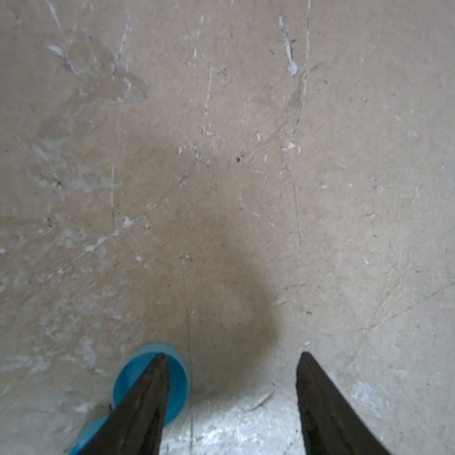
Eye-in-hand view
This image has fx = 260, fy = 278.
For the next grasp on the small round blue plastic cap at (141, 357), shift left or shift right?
left
